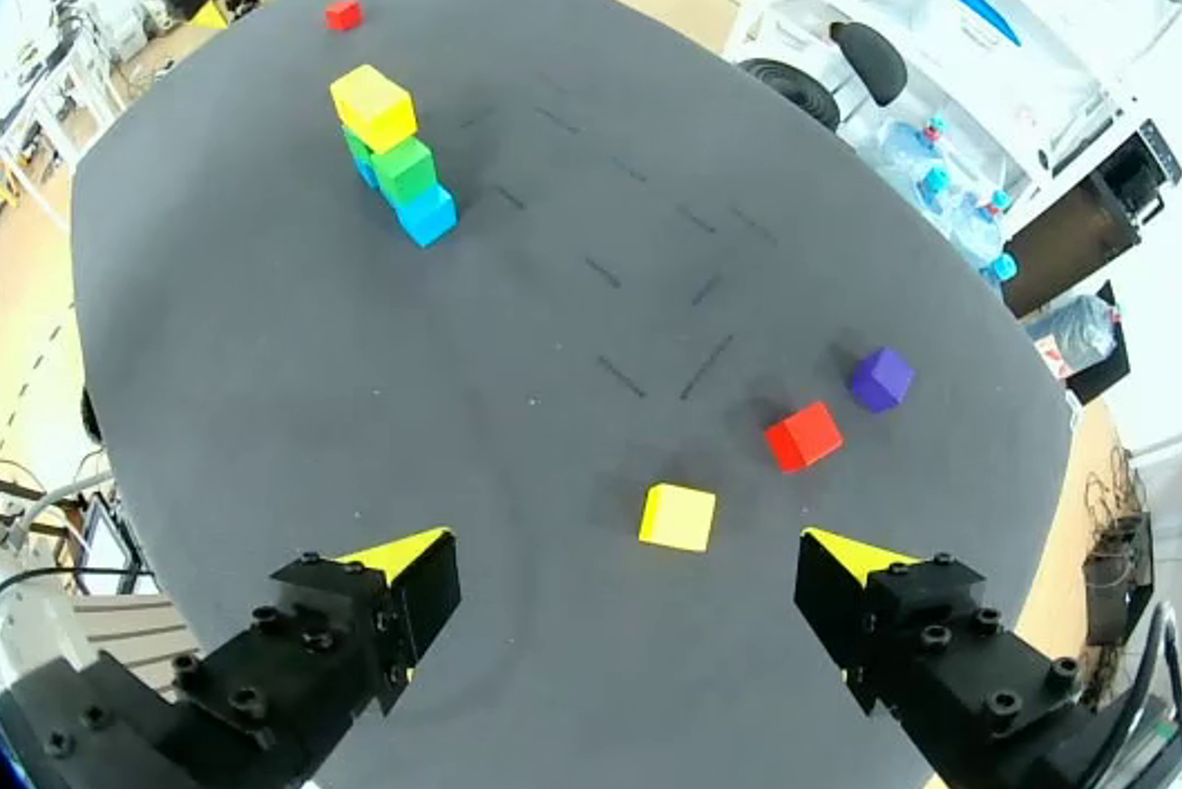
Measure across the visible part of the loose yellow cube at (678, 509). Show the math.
Real size ≈ 3.3 cm
Endpoints: (672, 549), (683, 485)
Size in pixels = sqrt((683 - 672)^2 + (549 - 485)^2) = 65 px
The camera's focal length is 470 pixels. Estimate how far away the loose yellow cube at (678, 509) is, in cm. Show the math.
Depth = focal length * real size / size in pixels = 470 * 3.3 / 65 = 23.9 cm
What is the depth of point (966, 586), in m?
0.063
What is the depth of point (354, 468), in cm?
23.1
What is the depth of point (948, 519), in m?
0.295
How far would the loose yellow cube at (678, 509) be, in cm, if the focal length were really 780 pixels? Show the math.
Depth = focal length * real size / size in pixels = 780 * 3.3 / 65 = 39.6 cm
